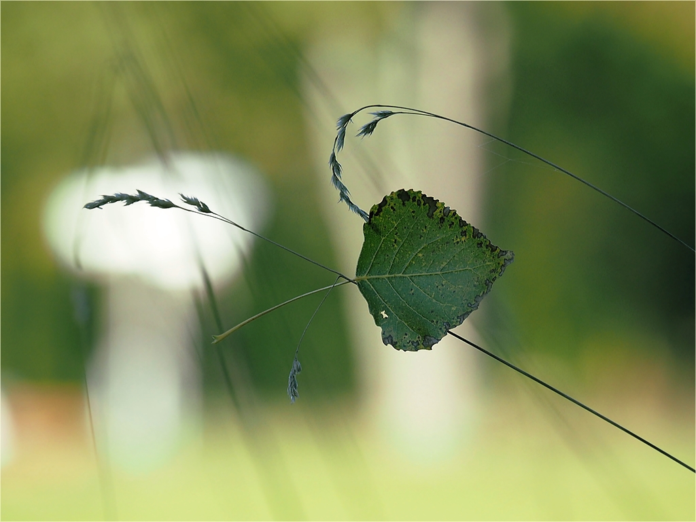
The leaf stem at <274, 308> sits 8.2 inches from the camera.
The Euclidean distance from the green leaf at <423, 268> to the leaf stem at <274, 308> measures 2.3 inches.
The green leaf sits 9.3 inches from the camera.
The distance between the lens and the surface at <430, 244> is 9.4 inches.
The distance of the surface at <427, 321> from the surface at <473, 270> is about 1.0 inches.
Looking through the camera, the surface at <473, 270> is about 9.2 inches away.
